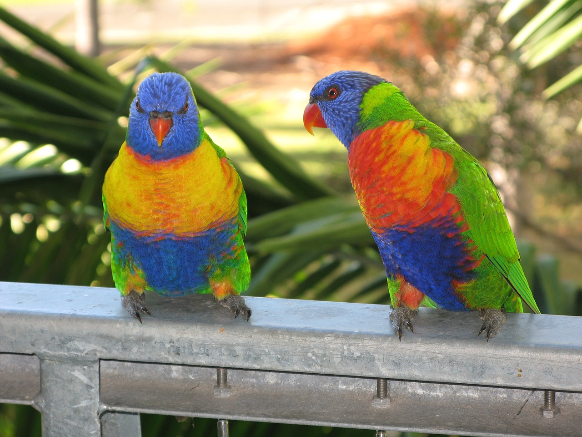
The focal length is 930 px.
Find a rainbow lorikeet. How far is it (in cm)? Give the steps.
Location: (422, 204)
Edge pixels: (336, 73), (501, 322)
Span in the image = √((501 - 336)² + (322 - 73)²) = 299 px
Physical span ≈ 17.5 cm
Depth = focal length × physical span / span in the image = 930 × 17.5 / 299 = 54.4 cm
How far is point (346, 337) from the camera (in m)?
0.416
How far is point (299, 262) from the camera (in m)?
0.611
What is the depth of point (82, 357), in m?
0.424
